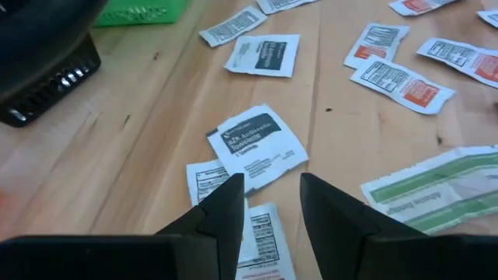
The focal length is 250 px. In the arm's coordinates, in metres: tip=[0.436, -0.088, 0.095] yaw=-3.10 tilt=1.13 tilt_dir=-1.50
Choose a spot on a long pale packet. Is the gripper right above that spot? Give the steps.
Long pale packet: pixel (472, 59)
Where the gripper would land: (274, 226)
Gap right in the picture ≈ 0.150 m
Gap up in the picture ≈ 0.105 m
Picture right, in the arm's axes = (cos(yaw), sin(yaw)) = (cos(-3.10), sin(-3.10)) = (-0.999, -0.042)
Picture up, in the arm's axes = (-sin(yaw), cos(yaw)) = (0.042, -0.999)
Move = gap right × picture right + gap up × picture up = 0.150 × (-0.999, -0.042) + 0.105 × (0.042, -0.999) = (-0.145, -0.111) m
Goal = tip + move = (0.436, -0.088) + (-0.145, -0.111) = (0.291, -0.199) m
Length of the move = √((-0.145)² + (-0.111)²) = 0.183 m
Lined up (within 0.02 m)? 0.183 ≥ 0.02, so no
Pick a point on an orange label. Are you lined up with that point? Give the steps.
Orange label: pixel (421, 92)
Where the gripper would land: (274, 226)
Gap right in the picture ≈ 0.106 m
Gap up in the picture ≈ 0.081 m
Picture right, in the arm's axes = (cos(yaw), sin(yaw)) = (cos(-3.10), sin(-3.10)) = (-0.999, -0.042)
Picture up, in the arm's axes = (-sin(yaw), cos(yaw)) = (0.042, -0.999)
Move = gap right × picture right + gap up × picture up = 0.106 × (-0.999, -0.042) + 0.081 × (0.042, -0.999) = (-0.102, -0.085) m
Goal = tip + move = (0.436, -0.088) + (-0.102, -0.085) = (0.334, -0.173) m
Length of the move = √((-0.102)² + (-0.085)²) = 0.133 m
Lined up (within 0.02 m)? 0.133 ≥ 0.02, so no
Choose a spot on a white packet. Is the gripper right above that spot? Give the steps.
White packet: pixel (381, 75)
Where the gripper would land: (274, 226)
Gap right in the picture ≈ 0.086 m
Gap up in the picture ≈ 0.101 m
Picture right, in the arm's axes = (cos(yaw), sin(yaw)) = (cos(-3.10), sin(-3.10)) = (-0.999, -0.042)
Picture up, in the arm's axes = (-sin(yaw), cos(yaw)) = (0.042, -0.999)
Move = gap right × picture right + gap up × picture up = 0.086 × (-0.999, -0.042) + 0.101 × (0.042, -0.999) = (-0.082, -0.105) m
Goal = tip + move = (0.436, -0.088) + (-0.082, -0.105) = (0.354, -0.193) m
Length of the move = √((-0.082)² + (-0.105)²) = 0.133 m
Lined up (within 0.02 m)? 0.133 ≥ 0.02, so no
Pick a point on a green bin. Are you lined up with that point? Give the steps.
Green bin: pixel (125, 12)
Where the gripper would land: (274, 226)
Gap right in the picture ≈ -0.138 m
Gap up in the picture ≈ 0.214 m
Picture right, in the arm's axes = (cos(yaw), sin(yaw)) = (cos(-3.10), sin(-3.10)) = (-0.999, -0.042)
Picture up, in the arm's axes = (-sin(yaw), cos(yaw)) = (0.042, -0.999)
Move = gap right × picture right + gap up × picture up = -0.138 × (-0.999, -0.042) + 0.214 × (0.042, -0.999) = (0.147, -0.208) m
Goal = tip + move = (0.436, -0.088) + (0.147, -0.208) = (0.583, -0.296) m
Length of the move = √(0.147² + (-0.208)²) = 0.255 m
Lined up (within 0.02 m)? 0.255 ≥ 0.02, so no
